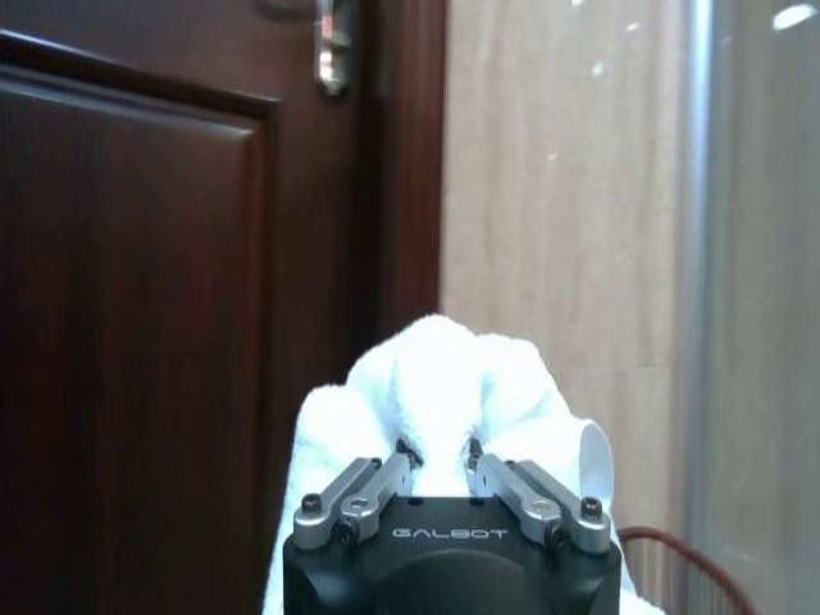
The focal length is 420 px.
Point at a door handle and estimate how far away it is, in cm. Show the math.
Position in the image: (340, 24)
Endpoints: (315, 48), (351, 48)
Size in pixels = 351 - 315 = 36 px
True size: about 5.1 cm
Distance from the camera = focal length * true size / size in pixels = 420 * 5.1 / 36 = 59.5 cm
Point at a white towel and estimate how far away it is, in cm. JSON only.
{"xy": [442, 385], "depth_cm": 19.3}
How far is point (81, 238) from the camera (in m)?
0.49
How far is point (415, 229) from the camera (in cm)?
53.5
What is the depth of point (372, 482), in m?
0.15
